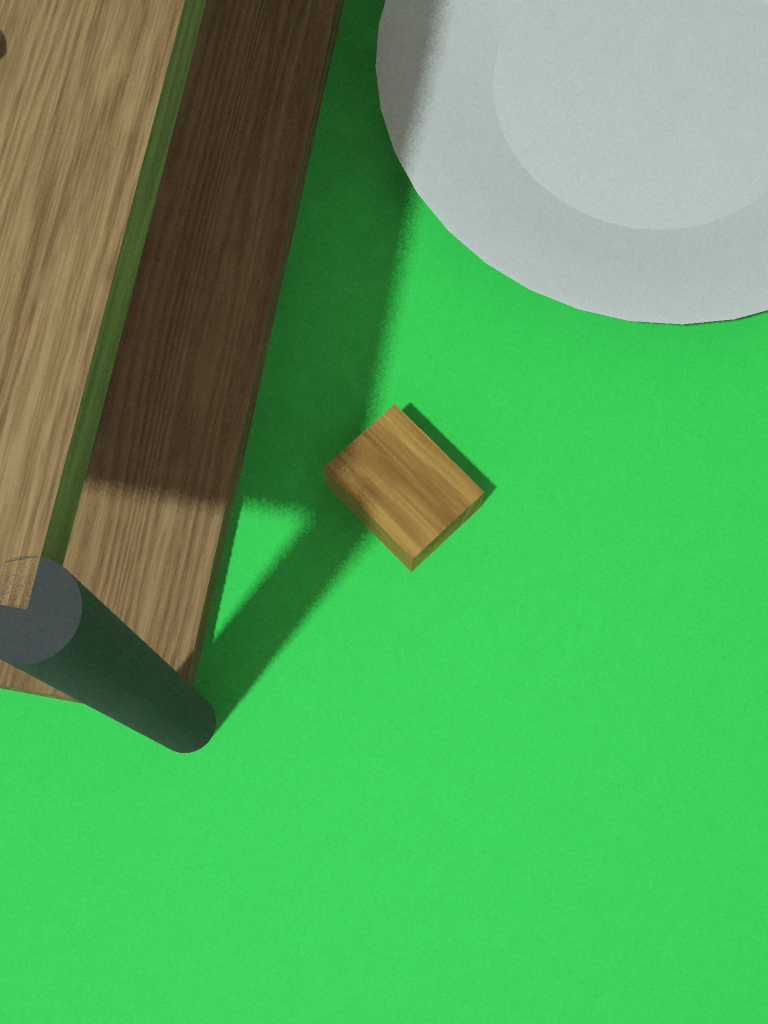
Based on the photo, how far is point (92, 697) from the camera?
0.972 feet

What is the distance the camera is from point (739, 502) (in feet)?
1.556

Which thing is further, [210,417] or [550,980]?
[210,417]

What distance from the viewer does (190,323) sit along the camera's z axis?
475mm

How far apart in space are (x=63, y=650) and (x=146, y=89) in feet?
0.409

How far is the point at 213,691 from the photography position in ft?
1.492

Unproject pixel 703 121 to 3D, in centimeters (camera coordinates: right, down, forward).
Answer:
(13.0, -15.8, 51.3)

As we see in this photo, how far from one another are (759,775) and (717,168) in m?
0.239

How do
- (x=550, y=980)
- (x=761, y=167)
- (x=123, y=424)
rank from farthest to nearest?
(x=761, y=167) → (x=123, y=424) → (x=550, y=980)

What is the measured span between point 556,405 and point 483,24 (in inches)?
6.53

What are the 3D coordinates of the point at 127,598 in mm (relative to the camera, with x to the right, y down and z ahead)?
(-91, 31, 447)

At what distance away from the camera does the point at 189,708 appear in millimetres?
390

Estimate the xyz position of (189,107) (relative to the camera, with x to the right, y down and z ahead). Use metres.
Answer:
(-0.077, -0.160, 0.499)

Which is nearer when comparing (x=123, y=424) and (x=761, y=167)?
(x=123, y=424)

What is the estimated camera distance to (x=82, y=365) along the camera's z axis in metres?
0.261

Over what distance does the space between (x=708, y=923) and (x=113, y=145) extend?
321 millimetres

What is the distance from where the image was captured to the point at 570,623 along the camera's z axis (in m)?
0.462

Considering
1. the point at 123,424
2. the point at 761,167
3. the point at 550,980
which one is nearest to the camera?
the point at 550,980

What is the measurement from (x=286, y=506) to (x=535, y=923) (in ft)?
0.567

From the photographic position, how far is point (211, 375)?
46.9cm

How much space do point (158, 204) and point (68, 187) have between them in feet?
0.729

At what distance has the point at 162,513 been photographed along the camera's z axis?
0.455m
